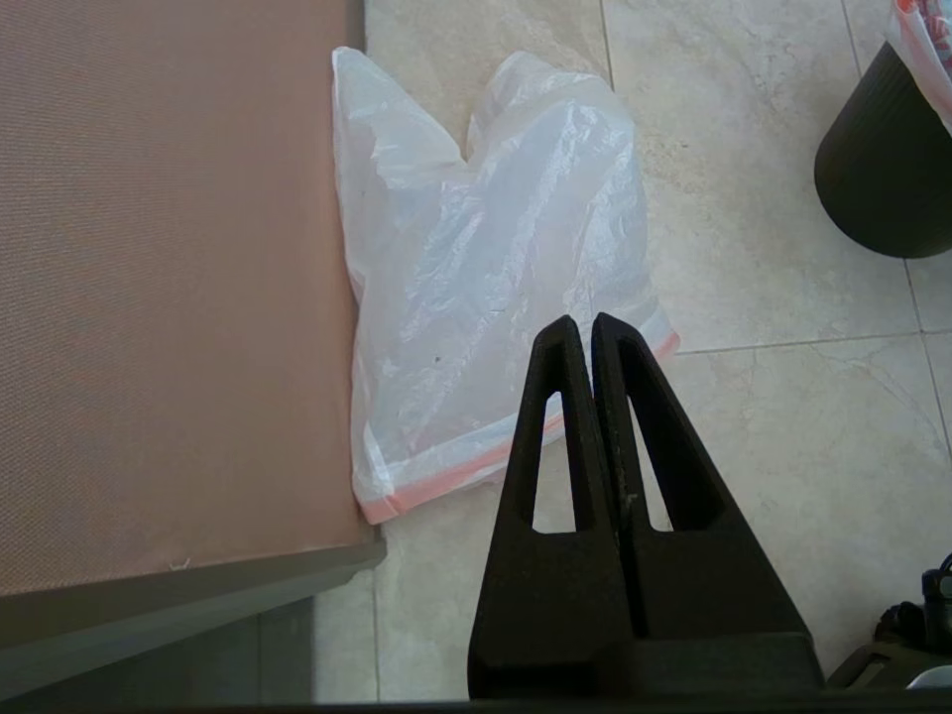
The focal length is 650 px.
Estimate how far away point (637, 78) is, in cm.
79.0
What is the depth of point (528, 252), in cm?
58.5
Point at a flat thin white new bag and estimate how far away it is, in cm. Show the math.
Pixel: (483, 327)
Edge pixels: (352, 286), (649, 269)
Size in the image = sqrt((649 - 352)**2 + (286 - 269)**2) = 297 px
Actual size ~ 27.5 cm
Distance from the camera = focal length * actual size / size in the image = 650 * 27.5 / 297 = 60.2 cm
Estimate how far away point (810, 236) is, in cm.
74.1
